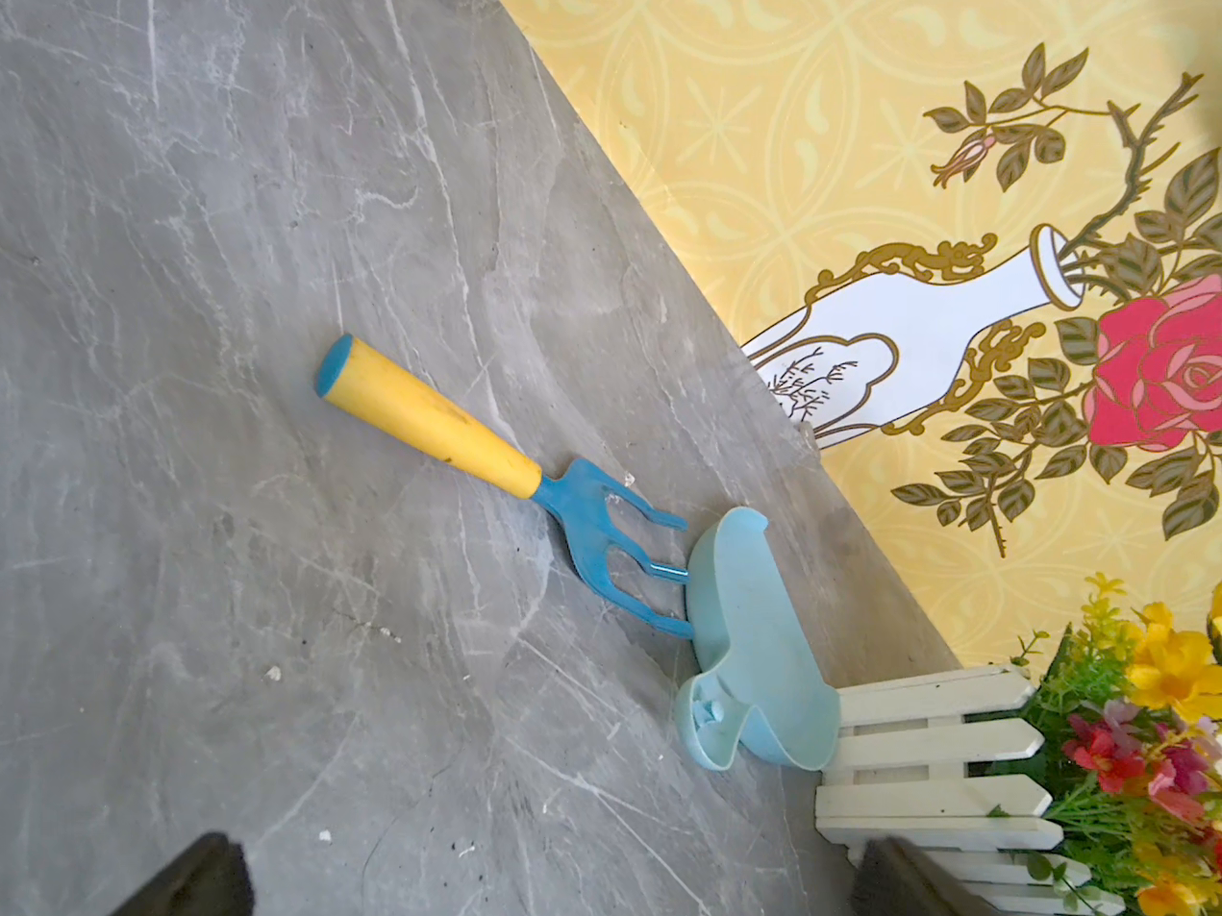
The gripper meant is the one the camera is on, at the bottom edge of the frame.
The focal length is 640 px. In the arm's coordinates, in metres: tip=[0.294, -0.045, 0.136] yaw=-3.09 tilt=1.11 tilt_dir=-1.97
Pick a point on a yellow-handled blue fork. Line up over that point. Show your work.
Yellow-handled blue fork: pixel (471, 440)
Going straight down, the gripper lands at: (240, 867)
Gap right in the image ≈ 0.057 m
Gap up in the image ≈ 0.147 m
Image right, in the arm's axes = (cos(yaw), sin(yaw)) = (cos(-3.09), sin(-3.09)) = (-0.999, -0.052)
Image up, in the arm's axes = (-sin(yaw), cos(yaw)) = (0.052, -0.999)
Move = gap right × image right + gap up × image up = 0.057 × (-0.999, -0.052) + 0.147 × (0.052, -0.999) = (-0.049, -0.150) m
Target = tip + move = (0.294, -0.045) + (-0.049, -0.150) = (0.245, -0.195) m
Distance to move = √((-0.049)² + (-0.150)²) = 0.158 m
Lined up before the move (within 0.02 m)? 0.158 ≥ 0.02, so no
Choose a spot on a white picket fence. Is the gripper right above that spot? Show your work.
White picket fence: pixel (931, 746)
Going straight down, the gripper lands at: (240, 867)
Gap right in the image ≈ 0.345 m
Gap up in the image ≈ 0.052 m
Image right, in the arm's axes = (cos(yaw), sin(yaw)) = (cos(-3.09), sin(-3.09)) = (-0.999, -0.052)
Image up, in the arm's axes = (-sin(yaw), cos(yaw)) = (0.052, -0.999)
Move = gap right × image right + gap up × image up = 0.345 × (-0.999, -0.052) + 0.052 × (0.052, -0.999) = (-0.342, -0.070) m
Target = tip + move = (0.294, -0.045) + (-0.342, -0.070) = (-0.048, -0.115) m
Distance to move = √((-0.342)² + (-0.070)²) = 0.349 m
Lined up (within 0.02 m)? 0.349 ≥ 0.02, so no
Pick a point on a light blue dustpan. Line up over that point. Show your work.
Light blue dustpan: pixel (752, 650)
Going straight down, the gripper lands at: (240, 867)
Gap right in the image ≈ 0.282 m
Gap up in the image ≈ 0.107 m
Image right, in the arm's axes = (cos(yaw), sin(yaw)) = (cos(-3.09), sin(-3.09)) = (-0.999, -0.052)
Image up, in the arm's axes = (-sin(yaw), cos(yaw)) = (0.052, -0.999)
Move = gap right × image right + gap up × image up = 0.282 × (-0.999, -0.052) + 0.107 × (0.052, -0.999) = (-0.276, -0.122) m
Target = tip + move = (0.294, -0.045) + (-0.276, -0.122) = (0.018, -0.167) m
Distance to move = √((-0.276)² + (-0.122)²) = 0.302 m
Lined up before the move (within 0.02 m)? 0.302 ≥ 0.02, so no
